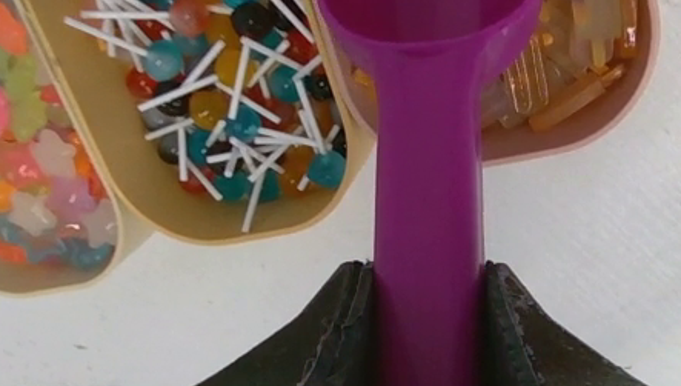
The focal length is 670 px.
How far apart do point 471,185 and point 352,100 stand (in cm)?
9.5

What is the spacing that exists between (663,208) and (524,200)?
54 mm

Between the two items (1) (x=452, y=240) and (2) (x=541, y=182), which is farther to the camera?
(2) (x=541, y=182)

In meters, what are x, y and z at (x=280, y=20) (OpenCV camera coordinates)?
(-0.020, -0.061, 0.243)

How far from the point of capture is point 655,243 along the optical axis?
0.252 metres

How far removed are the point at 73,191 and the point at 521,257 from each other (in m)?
0.188

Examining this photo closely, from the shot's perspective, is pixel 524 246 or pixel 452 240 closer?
pixel 452 240

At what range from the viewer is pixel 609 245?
25.9 cm

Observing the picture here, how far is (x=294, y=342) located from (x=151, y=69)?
185 mm

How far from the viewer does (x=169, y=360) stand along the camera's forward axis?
1.193 ft

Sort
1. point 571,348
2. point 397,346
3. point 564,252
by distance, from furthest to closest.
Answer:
point 564,252 → point 397,346 → point 571,348

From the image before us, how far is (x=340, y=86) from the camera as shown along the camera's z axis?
22.0 centimetres

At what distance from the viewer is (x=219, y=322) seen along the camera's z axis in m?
0.342

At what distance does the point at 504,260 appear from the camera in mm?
278

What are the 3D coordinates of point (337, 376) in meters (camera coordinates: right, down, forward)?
(0.000, 0.023, 0.085)

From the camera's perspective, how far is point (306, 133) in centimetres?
24.9

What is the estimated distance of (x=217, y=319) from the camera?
34.2cm

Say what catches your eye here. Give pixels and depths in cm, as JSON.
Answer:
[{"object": "outer beige tray", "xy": [11, 279], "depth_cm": 31.6}]
